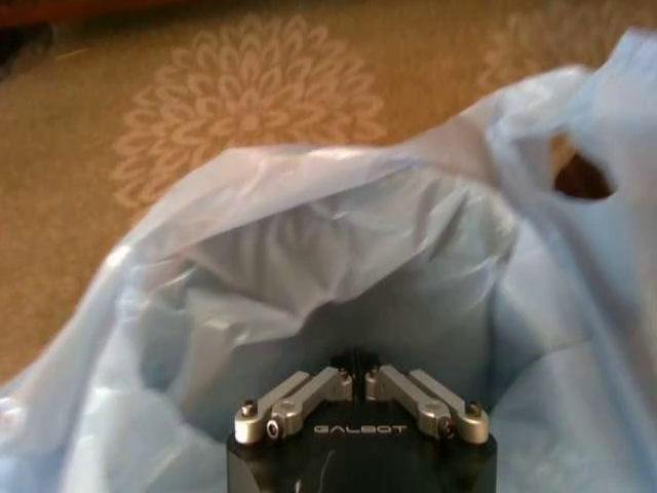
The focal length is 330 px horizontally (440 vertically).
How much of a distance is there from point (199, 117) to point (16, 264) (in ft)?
1.006

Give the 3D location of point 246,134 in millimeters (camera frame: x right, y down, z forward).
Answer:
(-140, -147, 550)

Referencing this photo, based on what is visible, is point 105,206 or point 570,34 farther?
point 570,34

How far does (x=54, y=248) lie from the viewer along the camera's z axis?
48.2 cm

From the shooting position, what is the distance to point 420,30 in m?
0.636

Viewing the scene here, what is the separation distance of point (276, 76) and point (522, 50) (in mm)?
449

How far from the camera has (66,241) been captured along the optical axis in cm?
48.5

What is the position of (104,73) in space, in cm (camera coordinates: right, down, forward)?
(-42.9, -25.3, 62.3)

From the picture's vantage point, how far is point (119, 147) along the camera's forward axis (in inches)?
21.69

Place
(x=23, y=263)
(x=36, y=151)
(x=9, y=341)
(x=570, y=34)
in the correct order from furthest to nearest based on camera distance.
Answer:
(x=570, y=34) → (x=36, y=151) → (x=23, y=263) → (x=9, y=341)

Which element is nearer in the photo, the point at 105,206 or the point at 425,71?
the point at 105,206

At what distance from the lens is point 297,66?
23.94 inches

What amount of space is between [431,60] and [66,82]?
0.678m

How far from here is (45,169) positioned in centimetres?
53.9

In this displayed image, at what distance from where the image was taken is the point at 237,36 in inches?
25.48

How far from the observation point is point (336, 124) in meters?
0.552

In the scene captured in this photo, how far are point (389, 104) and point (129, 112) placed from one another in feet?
1.486
